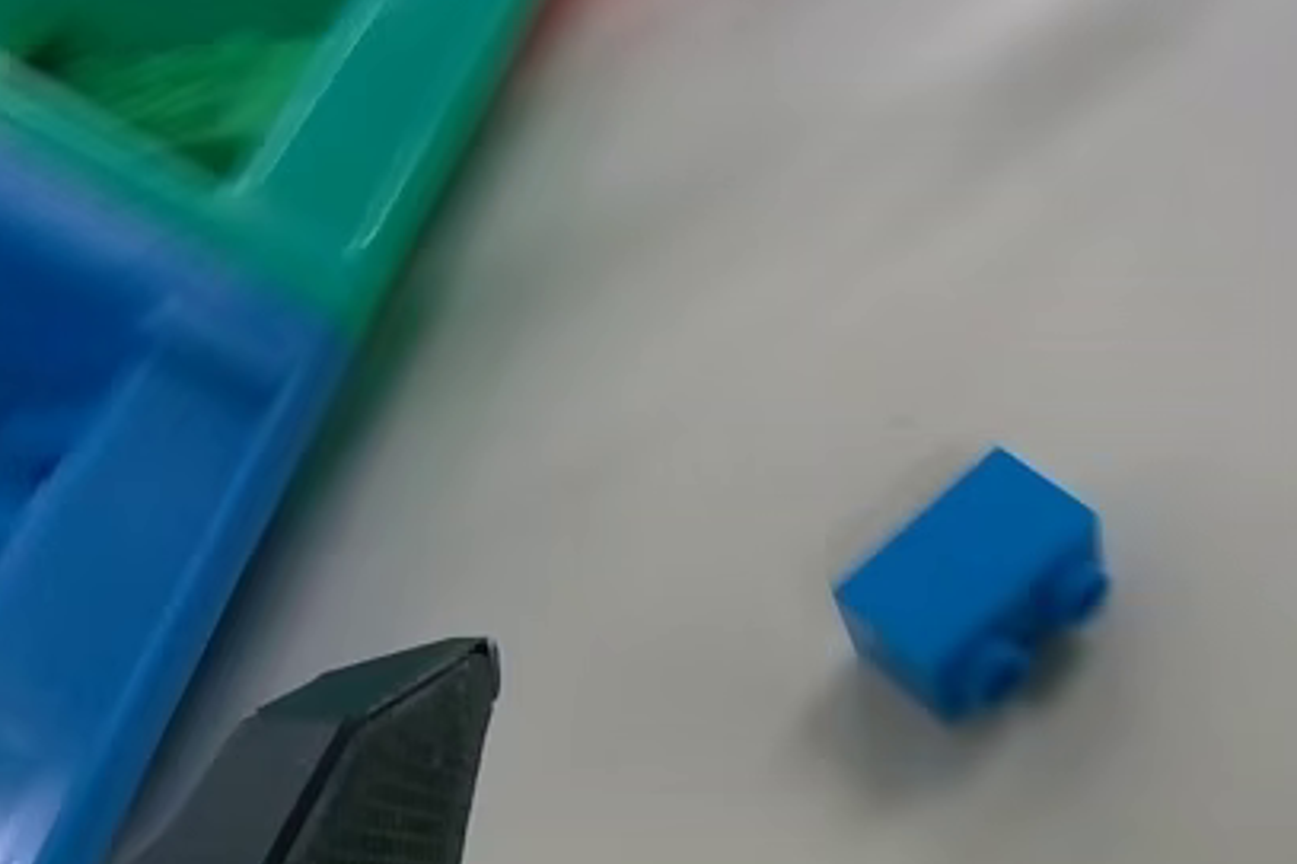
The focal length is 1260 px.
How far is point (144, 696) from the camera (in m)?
0.202
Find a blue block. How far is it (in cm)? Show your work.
Position in the image: (967, 578)
Edge pixels: (889, 673), (1069, 493)
Apparent span = sqrt((1069 - 889)^2 + (673 - 493)^2) = 255 px
True span ≈ 3.5 cm
Depth = focal length * true span / apparent span = 1260 * 3.5 / 255 = 17.3 cm
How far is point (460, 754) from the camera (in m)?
0.092
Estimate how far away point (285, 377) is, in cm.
22.7
